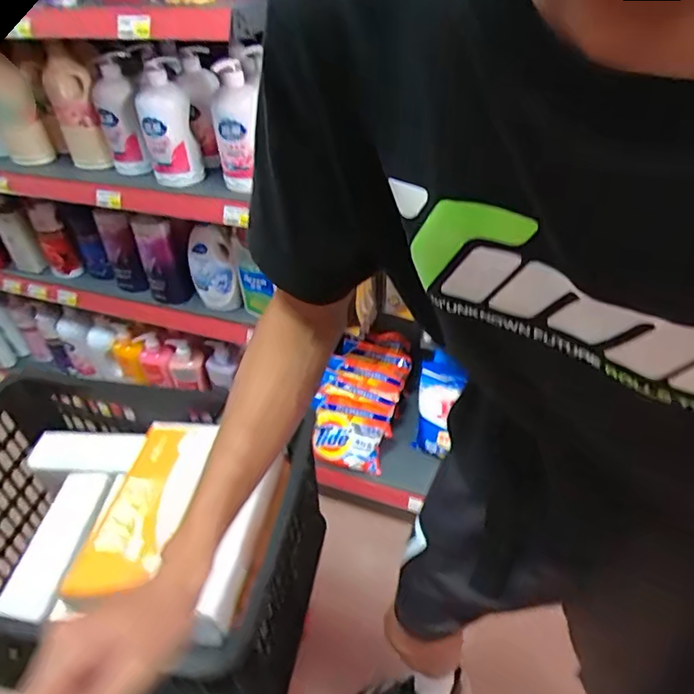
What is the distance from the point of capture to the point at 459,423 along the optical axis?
0.592m

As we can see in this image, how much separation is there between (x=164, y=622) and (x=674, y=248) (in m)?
0.350

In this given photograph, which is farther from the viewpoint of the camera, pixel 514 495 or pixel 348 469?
pixel 348 469

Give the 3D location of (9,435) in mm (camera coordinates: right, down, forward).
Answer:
(-528, 139, 824)

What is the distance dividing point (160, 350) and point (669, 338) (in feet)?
4.314

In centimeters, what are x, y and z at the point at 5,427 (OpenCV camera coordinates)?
(-52.7, 12.5, 81.2)

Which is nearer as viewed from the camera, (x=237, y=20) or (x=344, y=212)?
(x=344, y=212)

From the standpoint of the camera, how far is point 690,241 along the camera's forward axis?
7.93 inches

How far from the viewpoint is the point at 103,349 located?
1.414 m

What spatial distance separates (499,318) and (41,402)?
32.50 inches

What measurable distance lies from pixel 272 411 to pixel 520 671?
3.449 ft

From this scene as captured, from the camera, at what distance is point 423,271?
32.9 centimetres

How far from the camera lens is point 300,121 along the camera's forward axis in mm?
309

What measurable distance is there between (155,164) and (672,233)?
0.959 metres

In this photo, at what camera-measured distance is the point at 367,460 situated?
1.285 metres

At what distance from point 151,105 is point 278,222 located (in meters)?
0.709

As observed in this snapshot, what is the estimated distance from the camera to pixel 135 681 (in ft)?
1.038

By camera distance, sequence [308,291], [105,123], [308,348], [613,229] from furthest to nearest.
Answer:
[105,123]
[308,348]
[308,291]
[613,229]

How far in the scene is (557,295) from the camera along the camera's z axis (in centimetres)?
26.8

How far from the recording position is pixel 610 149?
0.203 meters

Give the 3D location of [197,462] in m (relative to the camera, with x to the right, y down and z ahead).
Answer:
(-0.174, 0.134, 0.609)

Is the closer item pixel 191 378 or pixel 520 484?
pixel 520 484

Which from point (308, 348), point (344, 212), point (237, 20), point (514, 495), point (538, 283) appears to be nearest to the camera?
point (538, 283)
